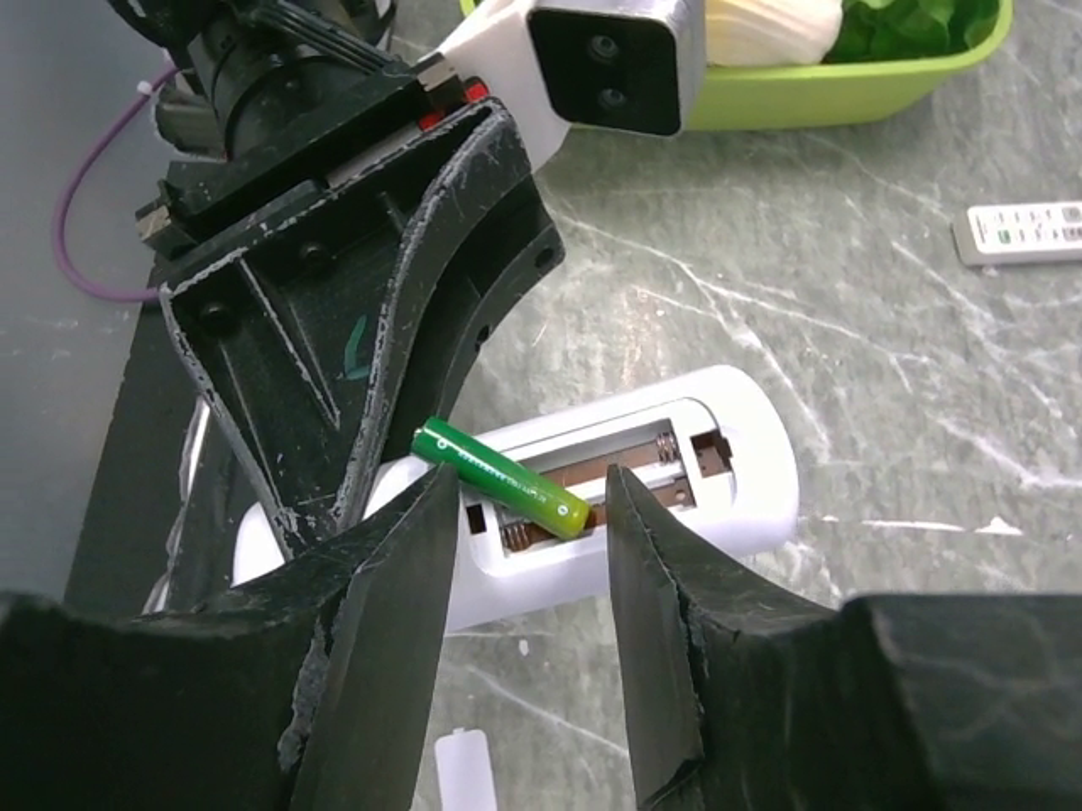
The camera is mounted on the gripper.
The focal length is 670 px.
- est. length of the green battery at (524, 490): 4.4 cm.
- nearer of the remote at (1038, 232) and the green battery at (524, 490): The green battery.
